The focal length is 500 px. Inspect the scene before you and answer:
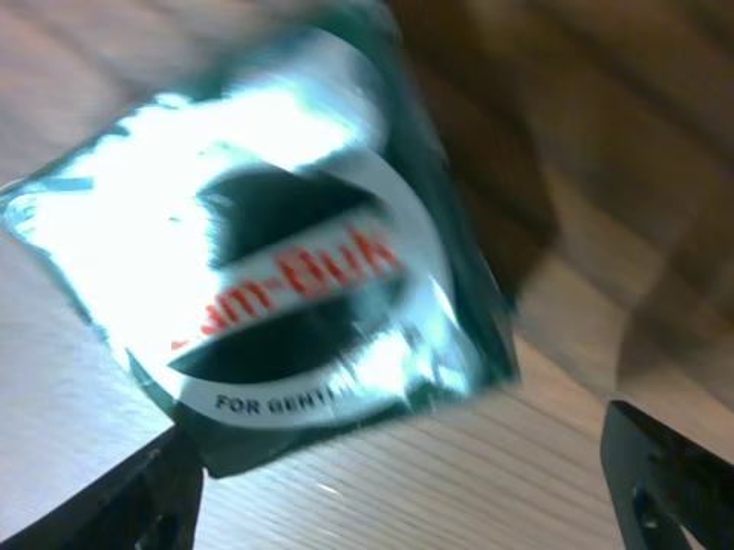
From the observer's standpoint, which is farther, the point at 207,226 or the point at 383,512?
the point at 383,512

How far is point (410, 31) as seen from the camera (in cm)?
7.9

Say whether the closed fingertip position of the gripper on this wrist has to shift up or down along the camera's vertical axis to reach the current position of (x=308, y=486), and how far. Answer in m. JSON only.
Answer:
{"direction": "down", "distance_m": 0.021}

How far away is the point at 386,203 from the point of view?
7.1 centimetres

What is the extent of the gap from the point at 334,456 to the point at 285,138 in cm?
8.4

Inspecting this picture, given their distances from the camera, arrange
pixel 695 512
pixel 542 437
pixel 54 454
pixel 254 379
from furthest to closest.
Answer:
pixel 54 454 > pixel 542 437 > pixel 254 379 > pixel 695 512

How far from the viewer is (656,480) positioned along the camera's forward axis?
70mm

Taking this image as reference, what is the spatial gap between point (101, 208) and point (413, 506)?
0.101m

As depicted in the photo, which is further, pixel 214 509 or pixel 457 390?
pixel 214 509

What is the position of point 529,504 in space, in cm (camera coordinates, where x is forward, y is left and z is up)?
(12.2, -4.1, -5.8)

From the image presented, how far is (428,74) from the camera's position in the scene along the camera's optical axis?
8.1 centimetres

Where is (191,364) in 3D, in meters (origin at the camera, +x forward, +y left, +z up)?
(0.083, 0.029, -0.015)

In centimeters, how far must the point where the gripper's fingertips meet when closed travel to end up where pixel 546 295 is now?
4.4

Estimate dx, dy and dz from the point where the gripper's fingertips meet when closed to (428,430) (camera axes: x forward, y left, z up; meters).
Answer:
(0.021, -0.011, -0.002)

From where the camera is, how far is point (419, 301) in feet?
0.245

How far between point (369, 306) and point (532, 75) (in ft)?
0.150

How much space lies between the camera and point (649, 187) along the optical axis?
0.274 feet

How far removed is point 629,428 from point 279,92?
75 mm

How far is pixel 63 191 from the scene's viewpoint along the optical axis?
0.081 metres

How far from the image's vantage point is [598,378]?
0.103m

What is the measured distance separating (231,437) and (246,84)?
5.8cm

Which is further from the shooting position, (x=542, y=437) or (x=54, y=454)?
(x=54, y=454)

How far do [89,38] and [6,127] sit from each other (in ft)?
0.087

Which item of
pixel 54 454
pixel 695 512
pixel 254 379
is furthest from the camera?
pixel 54 454

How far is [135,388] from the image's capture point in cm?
12.4

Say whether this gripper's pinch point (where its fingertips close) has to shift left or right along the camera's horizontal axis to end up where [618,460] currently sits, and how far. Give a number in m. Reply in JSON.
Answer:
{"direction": "right", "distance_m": 0.038}

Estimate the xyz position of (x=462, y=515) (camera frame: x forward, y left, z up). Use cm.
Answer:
(12.7, -2.5, -6.2)
